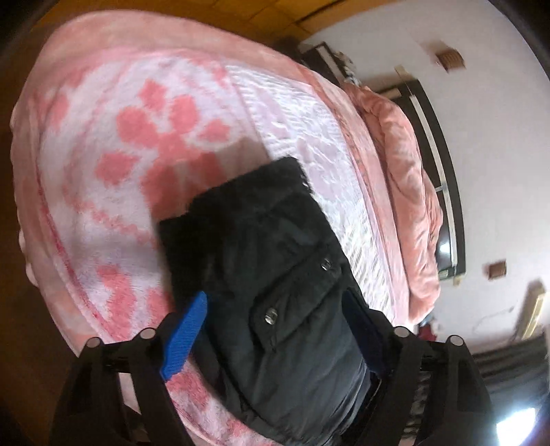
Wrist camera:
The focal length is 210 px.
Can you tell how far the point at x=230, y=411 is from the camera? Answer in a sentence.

The point at x=230, y=411 sits 12.0 centimetres from the camera.

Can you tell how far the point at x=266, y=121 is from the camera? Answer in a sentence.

The point at x=266, y=121 sits 23.9 centimetres from the camera.

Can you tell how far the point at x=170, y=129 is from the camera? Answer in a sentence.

The point at x=170, y=129 sits 14.0 centimetres from the camera.

